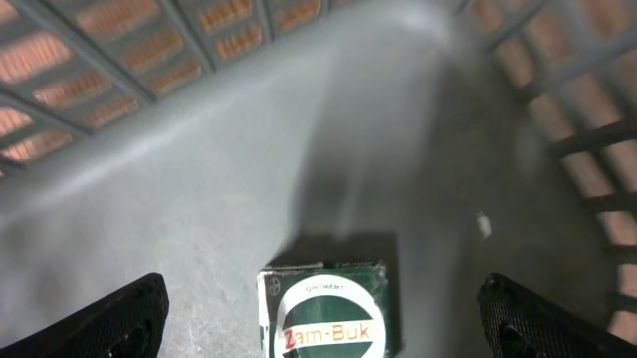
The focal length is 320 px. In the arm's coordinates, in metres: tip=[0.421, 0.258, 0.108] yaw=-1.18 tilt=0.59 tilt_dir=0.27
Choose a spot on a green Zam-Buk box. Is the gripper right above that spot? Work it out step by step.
Green Zam-Buk box: at (323, 301)
Going straight down, the gripper lands at: (308, 267)
Offset right in the image ≈ 0.008 m
Offset up in the image ≈ -0.015 m
Image right, in the arm's axes = (cos(yaw), sin(yaw)) = (cos(-1.18), sin(-1.18)) = (0.381, -0.925)
Image up, in the arm's axes = (-sin(yaw), cos(yaw)) = (0.925, 0.381)
Move = offset right × image right + offset up × image up = 0.008 × (0.381, -0.925) + (-0.015) × (0.925, 0.381) = (-0.011, -0.013) m
New position = tip + move = (0.421, 0.258) + (-0.011, -0.013) = (0.410, 0.245) m
Length of the move = √((-0.011)² + (-0.013)²) = 0.017 m
Lined up (within 0.02 m)? 0.017 < 0.02, so yes
